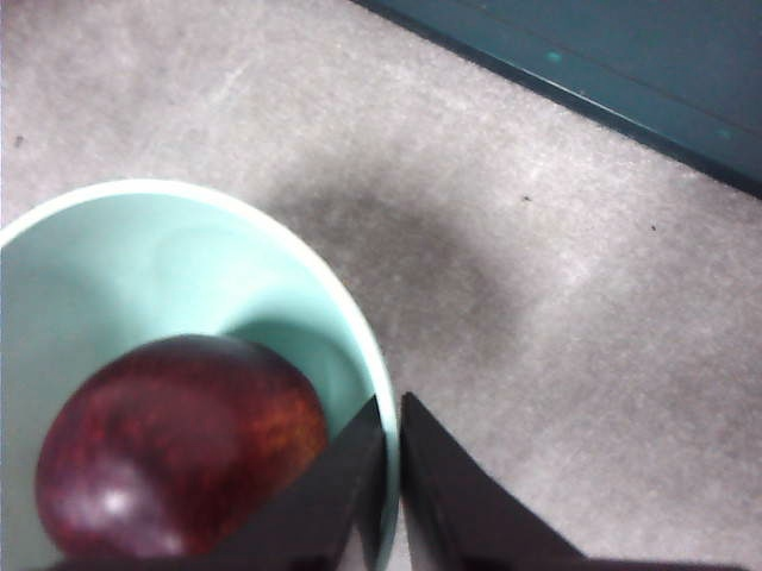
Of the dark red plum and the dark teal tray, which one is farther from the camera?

dark teal tray

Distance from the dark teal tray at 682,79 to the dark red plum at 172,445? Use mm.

154

